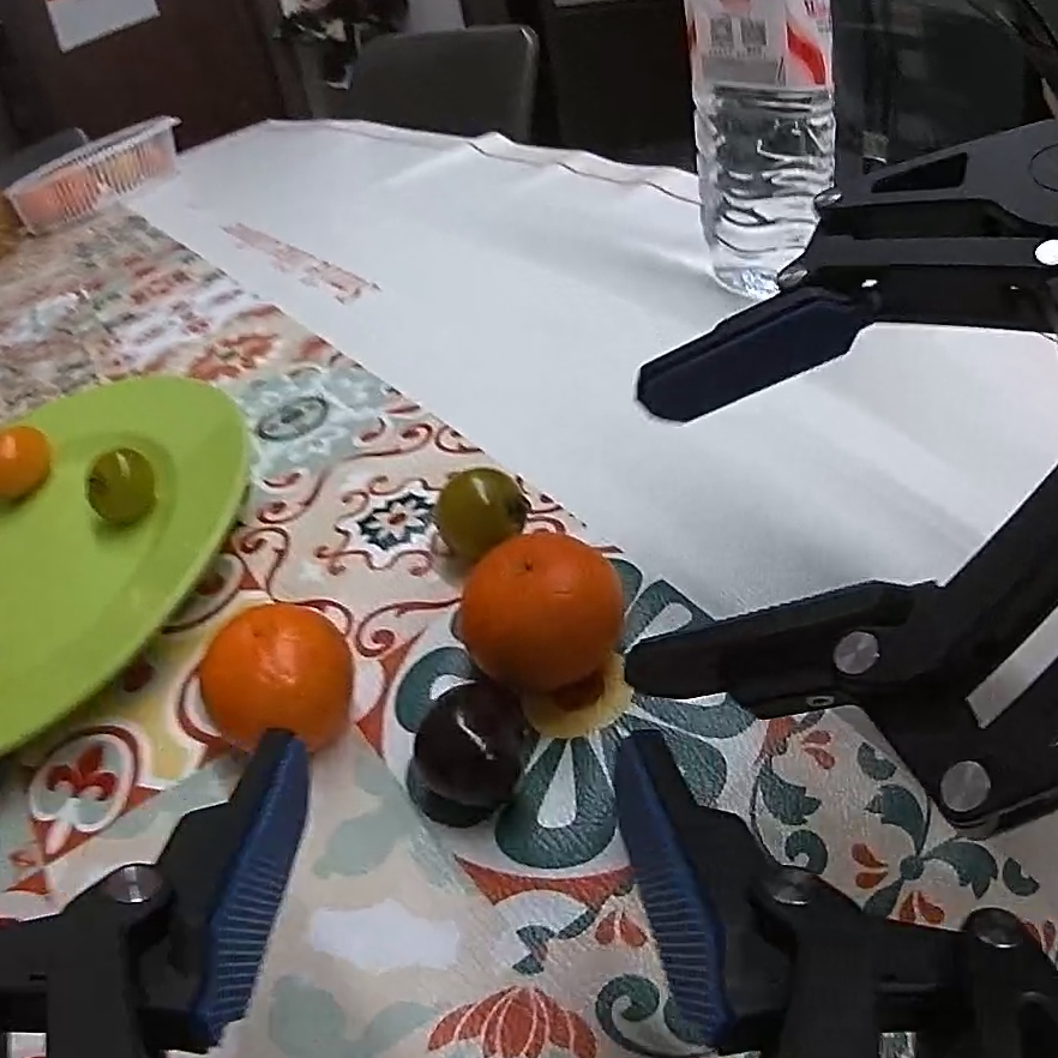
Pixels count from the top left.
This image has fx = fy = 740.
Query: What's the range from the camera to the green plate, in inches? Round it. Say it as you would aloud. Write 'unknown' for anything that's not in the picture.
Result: Nine inches
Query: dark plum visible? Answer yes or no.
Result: Yes
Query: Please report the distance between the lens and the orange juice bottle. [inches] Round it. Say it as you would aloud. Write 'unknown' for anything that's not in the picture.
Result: unknown
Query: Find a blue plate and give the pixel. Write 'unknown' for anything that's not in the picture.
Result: unknown
